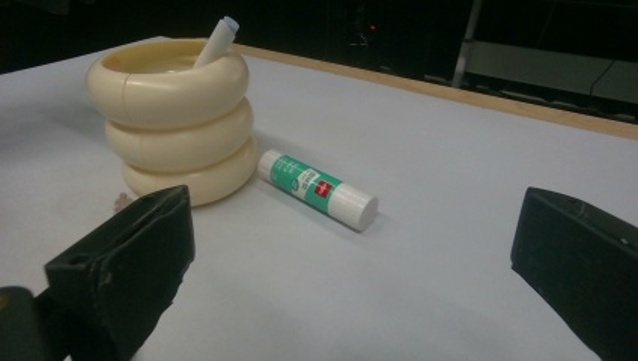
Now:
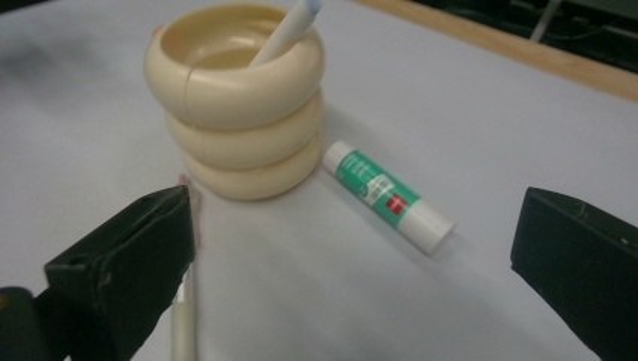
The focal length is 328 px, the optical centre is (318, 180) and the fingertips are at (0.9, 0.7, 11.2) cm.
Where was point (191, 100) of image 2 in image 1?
[129, 100]
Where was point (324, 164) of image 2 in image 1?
[259, 172]
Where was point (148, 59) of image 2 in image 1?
[89, 75]
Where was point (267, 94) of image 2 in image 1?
[197, 92]
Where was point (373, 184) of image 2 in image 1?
[302, 177]
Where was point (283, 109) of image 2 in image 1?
[213, 107]
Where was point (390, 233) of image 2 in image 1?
[323, 220]
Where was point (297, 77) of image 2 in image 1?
[223, 80]
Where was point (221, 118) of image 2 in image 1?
[157, 115]
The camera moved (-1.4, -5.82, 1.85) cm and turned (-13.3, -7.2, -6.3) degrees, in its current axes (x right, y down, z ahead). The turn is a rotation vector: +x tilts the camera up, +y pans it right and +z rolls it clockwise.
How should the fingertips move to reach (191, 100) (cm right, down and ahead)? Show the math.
In image 1: (129, 100)
Lens distortion: small
Corrected for the turn = (129, 100) rotated by (13.3, 7.2, 6.3) degrees = (180, 2)
Parallax in y = 2 - 100 = -98 px
Pixels from centre = 2 - 180 = -178 px
Depth = (focal length * move down - pixels from centre * move ahead) / parallax = (328 * (-5.82) - (-178) * 1.85) / (-98) = (-1908.96 - (-329.3)) / (-98) = -1579.66 / (-98) = 16.1 cm
Right of the camera = (x - centre x) * depth / focal length = (191 - 318) * 16.1 / 328 = -6.2 cm
Down from the camera = (y - centre y) * depth / focal length = (100 - 180) * 16.1 / 328 = -3.9 cm
From the fingertips = (right, down, depth) - fingertips = (-6.2, -3.9, 16.1) - (0.9, 0.7, 11.2) = (-7.1, -4.6, 4.9) cm
Between the fingers? no
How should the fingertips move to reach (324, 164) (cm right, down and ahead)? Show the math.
In image 1: (259, 172)
Lens distortion: small
Corrected for the turn = (259, 172) rotated by (13.3, 7.2, 6.3) degrees = (305, 90)
Parallax in y = 90 - 164 = -74 px
Pixels from centre = 90 - 180 = -90 px
Depth = (focal length * move down - pixels from centre * move ahead) / parallax = (328 * (-5.82) - (-90) * 1.85) / (-74) = (-1908.96 - (-166.5)) / (-74) = -1742.46 / (-74) = 23.5 cm
Right of the camera = (x - centre x) * depth / focal length = (324 - 318) * 23.5 / 328 = 0.4 cm
Down from the camera = (y - centre y) * depth / focal length = (164 - 180) * 23.5 / 328 = -1.1 cm
From the fingertips = (right, down, depth) - fingertips = (0.4, -1.1, 23.5) - (0.9, 0.7, 11.2) = (-0.5, -1.8, 12.3) cm
Between the fingers? no
